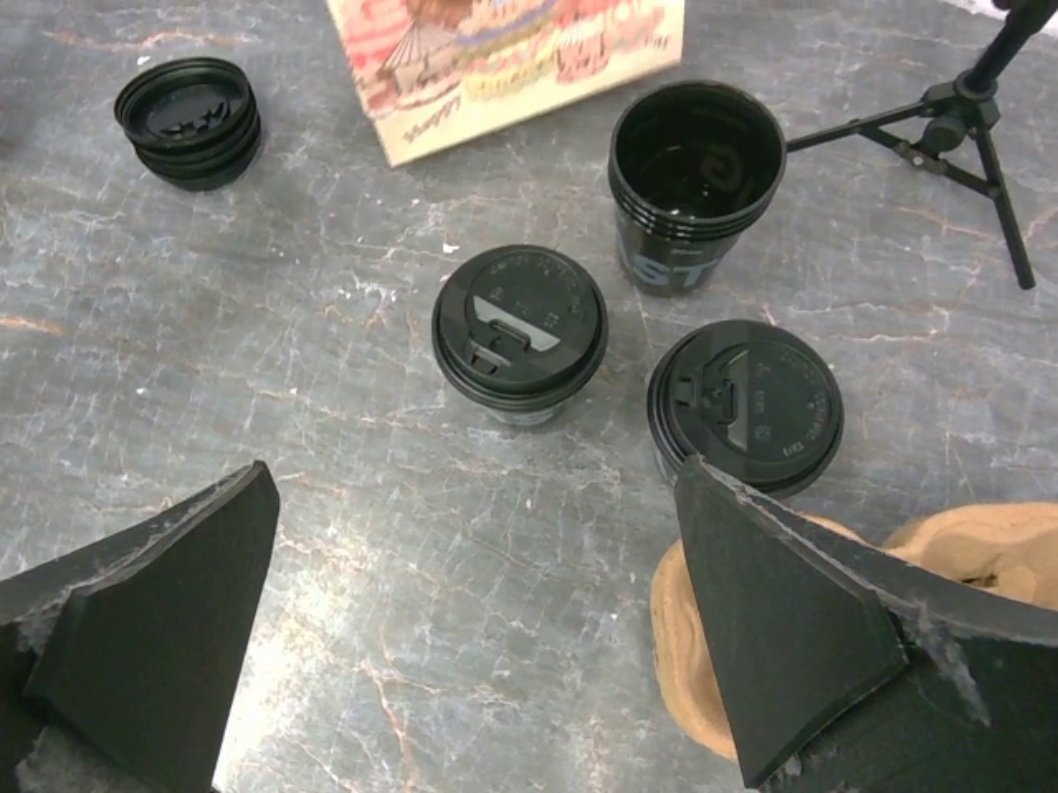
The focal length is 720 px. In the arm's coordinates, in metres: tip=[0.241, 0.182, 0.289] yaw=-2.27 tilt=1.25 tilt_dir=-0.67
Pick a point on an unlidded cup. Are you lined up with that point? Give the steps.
Unlidded cup: pixel (698, 157)
Going straight down, the gripper lands at: (524, 599)
Offset right in the picture ≈ 0.111 m
Offset up in the picture ≈ 0.249 m
Picture right, in the arm's axes = (cos(yaw), sin(yaw)) = (cos(-2.27), sin(-2.27)) = (-0.644, -0.765)
Picture up, in the arm's axes = (-sin(yaw), cos(yaw)) = (0.765, -0.644)
Move = offset right · picture right + offset up · picture up = 0.111 · (-0.644, -0.765) + 0.249 · (0.765, -0.644) = (0.119, -0.245) m
Goal = tip + move = (0.241, 0.182) + (0.119, -0.245) = (0.360, -0.063) m
Length of the move = √(0.119² + (-0.245)²) = 0.272 m
Lined up (within 0.02 m)? 0.272 ≥ 0.02, so no
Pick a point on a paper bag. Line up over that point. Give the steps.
Paper bag: pixel (463, 65)
Going straight down, the gripper lands at: (524, 599)
Offset right in the picture ≈ -0.030 m
Offset up in the picture ≈ 0.325 m
Picture right, in the arm's axes = (cos(yaw), sin(yaw)) = (cos(-2.27), sin(-2.27)) = (-0.644, -0.765)
Picture up, in the arm's axes = (-sin(yaw), cos(yaw)) = (0.765, -0.644)
Move = offset right · picture right + offset up · picture up = -0.030 · (-0.644, -0.765) + 0.325 · (0.765, -0.644) = (0.268, -0.186) m
Goal = tip + move = (0.241, 0.182) + (0.268, -0.186) = (0.509, -0.004) m
Length of the move = √(0.268² + (-0.186)²) = 0.326 m
Lined up before moving (within 0.02 m)? 0.326 ≥ 0.02, so no
